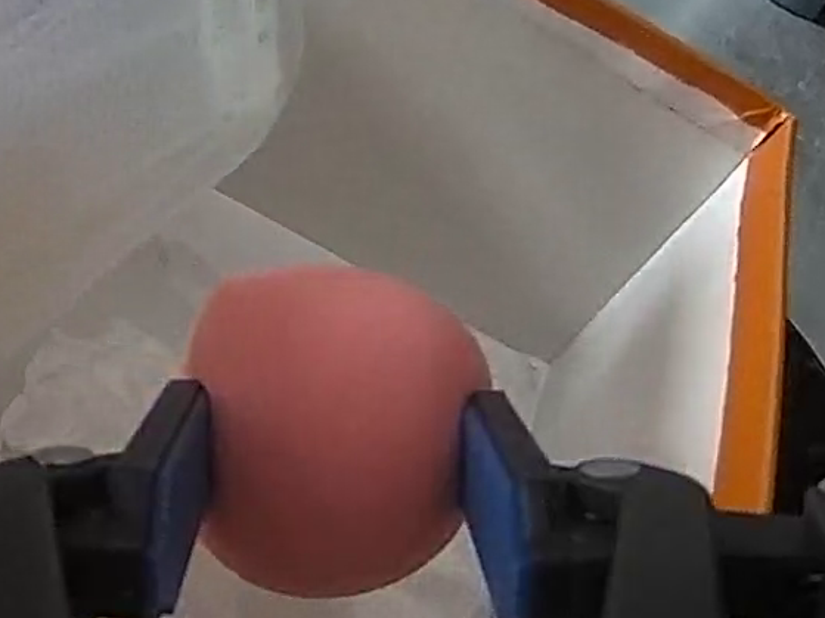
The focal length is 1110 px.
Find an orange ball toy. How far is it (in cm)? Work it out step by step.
Position in the image: (337, 375)
Opposite edges: (338, 269), (338, 596)
Size in pixels = 596 - 269 = 327 px
Real size ≈ 3.9 cm
Distance from the camera = focal length · real size / size in pixels = 1110 · 3.9 / 327 = 13.2 cm
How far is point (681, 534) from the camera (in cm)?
8.2
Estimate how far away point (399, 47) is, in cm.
25.2
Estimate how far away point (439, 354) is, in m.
0.127
